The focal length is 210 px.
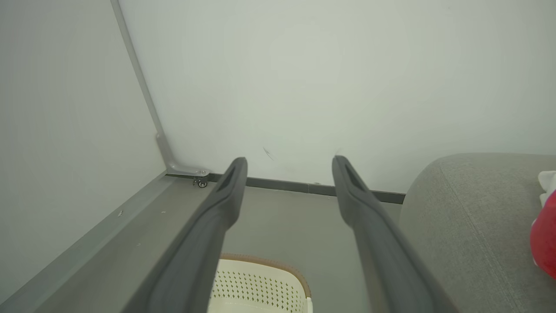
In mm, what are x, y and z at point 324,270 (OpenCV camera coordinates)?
(135, 326, 605)

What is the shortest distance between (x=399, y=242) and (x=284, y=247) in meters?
0.667

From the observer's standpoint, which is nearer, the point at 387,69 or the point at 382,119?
the point at 387,69

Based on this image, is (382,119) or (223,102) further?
(223,102)

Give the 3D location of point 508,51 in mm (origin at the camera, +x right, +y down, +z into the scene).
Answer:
(564, -254, 491)

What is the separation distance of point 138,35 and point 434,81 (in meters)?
0.988

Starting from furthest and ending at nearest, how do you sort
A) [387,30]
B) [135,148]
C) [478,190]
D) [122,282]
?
[135,148] → [122,282] → [387,30] → [478,190]

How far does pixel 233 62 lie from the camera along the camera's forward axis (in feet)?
2.359

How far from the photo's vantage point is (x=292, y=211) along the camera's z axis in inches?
32.07

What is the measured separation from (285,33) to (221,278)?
685 mm

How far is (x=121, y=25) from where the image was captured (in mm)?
759

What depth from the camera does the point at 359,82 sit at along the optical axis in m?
0.634

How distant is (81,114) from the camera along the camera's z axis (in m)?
0.659

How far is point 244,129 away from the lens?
0.839 m

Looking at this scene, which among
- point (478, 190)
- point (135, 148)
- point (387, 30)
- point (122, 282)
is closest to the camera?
point (478, 190)

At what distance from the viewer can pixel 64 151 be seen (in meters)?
0.622

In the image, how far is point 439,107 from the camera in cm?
60.3

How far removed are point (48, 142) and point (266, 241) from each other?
70.2 cm

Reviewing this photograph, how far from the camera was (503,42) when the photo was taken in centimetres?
48.6

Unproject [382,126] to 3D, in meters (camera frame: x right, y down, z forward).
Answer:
(0.333, -0.092, 0.678)

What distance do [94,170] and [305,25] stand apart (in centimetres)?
81.7

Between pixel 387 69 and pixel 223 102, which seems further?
pixel 223 102

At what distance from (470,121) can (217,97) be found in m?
0.808
